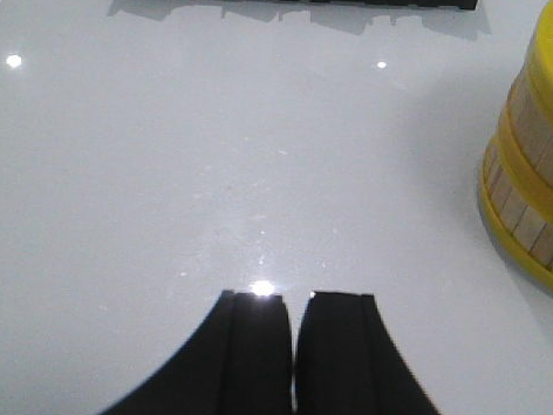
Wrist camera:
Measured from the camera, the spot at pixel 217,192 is 461 millimetres away.
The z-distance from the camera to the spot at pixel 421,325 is 385 millimetres.
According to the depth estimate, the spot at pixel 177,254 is 422 millimetres from the camera.
